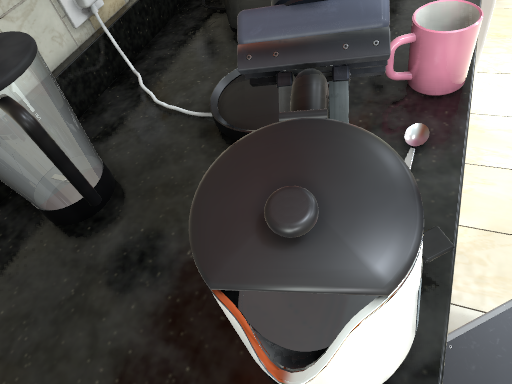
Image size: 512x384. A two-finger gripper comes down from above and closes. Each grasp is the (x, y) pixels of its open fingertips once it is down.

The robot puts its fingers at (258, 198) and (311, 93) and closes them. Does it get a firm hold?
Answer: No

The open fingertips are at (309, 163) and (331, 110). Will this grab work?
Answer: No

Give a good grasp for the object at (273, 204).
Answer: [[247, 235], [342, 209]]

